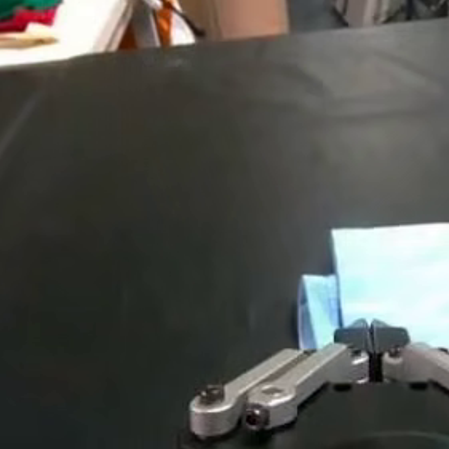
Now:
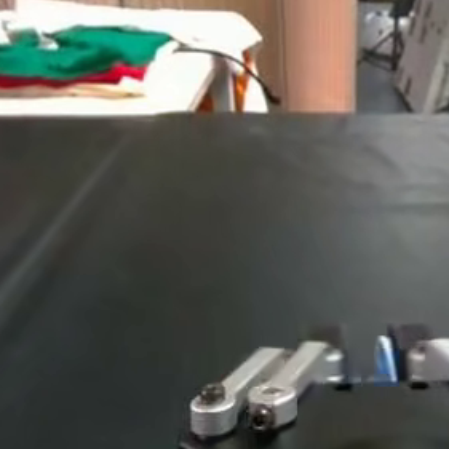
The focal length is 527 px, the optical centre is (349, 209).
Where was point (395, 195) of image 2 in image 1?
[321, 111]
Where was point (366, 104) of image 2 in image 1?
[301, 26]
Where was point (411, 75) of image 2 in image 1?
out of view
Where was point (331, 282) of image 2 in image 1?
[263, 199]
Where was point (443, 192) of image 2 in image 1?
[368, 102]
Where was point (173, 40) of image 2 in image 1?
out of view
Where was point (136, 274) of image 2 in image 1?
[70, 217]
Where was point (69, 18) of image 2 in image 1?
out of view
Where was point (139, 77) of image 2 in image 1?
[48, 21]
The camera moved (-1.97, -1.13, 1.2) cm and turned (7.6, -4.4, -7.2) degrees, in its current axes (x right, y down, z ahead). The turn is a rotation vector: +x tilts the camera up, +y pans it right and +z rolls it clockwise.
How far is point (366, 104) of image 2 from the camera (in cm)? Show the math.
Same point in image 1: (301, 26)
Lens distortion: small
Corrected for the turn = (301, 26) rotated by (-7.6, 4.4, 7.2) degrees = (361, 100)
Disparity in x = 361 - 366 = -5 px, too small to triangulate
Estimated depth: about 294.0 cm
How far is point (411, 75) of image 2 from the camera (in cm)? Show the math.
Same point in image 1: out of view, so can't triangulate
Estimated depth: about 293.4 cm
